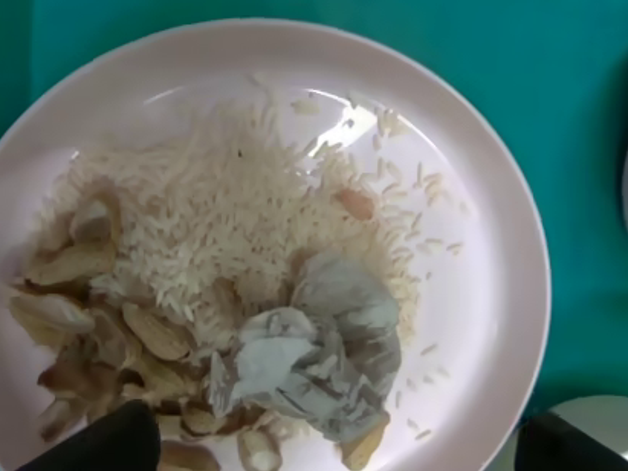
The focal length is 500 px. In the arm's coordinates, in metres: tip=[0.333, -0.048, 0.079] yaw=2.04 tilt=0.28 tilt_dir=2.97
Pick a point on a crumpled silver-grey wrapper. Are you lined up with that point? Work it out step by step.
Crumpled silver-grey wrapper: pixel (314, 355)
Spot straight below the gripper: (320, 377)
Error right in the image ≈ -0.001 m
Error up in the image ≈ 0.006 m
Image right, in the arm's axes = (cos(yaw), sin(yaw)) = (cos(2.04), sin(2.04)) = (-0.452, 0.892)
Image up, in the arm's axes = (-sin(yaw), cos(yaw)) = (-0.892, -0.452)
Move = error right × image right + error up × image up = -0.001 × (-0.452, 0.892) + 0.006 × (-0.892, -0.452) = (-0.005, -0.004) m
Target = tip + move = (0.333, -0.048) + (-0.005, -0.004) = (0.328, -0.052) m
Distance to move = √((-0.005)² + (-0.004)²) = 0.006 m
Lined up (within 0.02 m)? 0.006 < 0.02, so yes
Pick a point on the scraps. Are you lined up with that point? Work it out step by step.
Scraps: pixel (100, 335)
Spot straight below the gripper: (320, 377)
Error right in the image ≈ -0.062 m
Error up in the image ≈ -0.005 m, after correcting for the viewing angle (in raw pixels, the point is above the landing spot)
Image right, in the arm's axes = (cos(yaw), sin(yaw)) = (cos(2.04), sin(2.04)) = (-0.452, 0.892)
Image up, in the arm's axes = (-sin(yaw), cos(yaw)) = (-0.892, -0.452)
Move = error right × image right + error up × image up = -0.062 × (-0.452, 0.892) + (-0.005) × (-0.892, -0.452) = (0.032, -0.053) m
Target = tip + move = (0.333, -0.048) + (0.032, -0.053) = (0.365, -0.101) m
Distance to move = √(0.032² + (-0.053)²) = 0.062 m
Lined up (within 0.02 m)? 0.062 ≥ 0.02, so no
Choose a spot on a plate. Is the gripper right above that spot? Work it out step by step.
Plate: pixel (462, 158)
Spot straight below the gripper: (320, 377)
Error right in the image ≈ 0.052 m
Error up in the image ≈ 0.048 m
Image right, in the arm's axes = (cos(yaw), sin(yaw)) = (cos(2.04), sin(2.04)) = (-0.452, 0.892)
Image up, in the arm's axes = (-sin(yaw), cos(yaw)) = (-0.892, -0.452)
Move = error right × image right + error up × image up = 0.052 × (-0.452, 0.892) + 0.048 × (-0.892, -0.452) = (-0.066, 0.025) m
Target = tip + move = (0.333, -0.048) + (-0.066, 0.025) = (0.267, -0.023) m
Distance to move = √((-0.066)² + 0.025²) = 0.071 m
Lined up (within 0.02 m)? 0.071 ≥ 0.02, so no
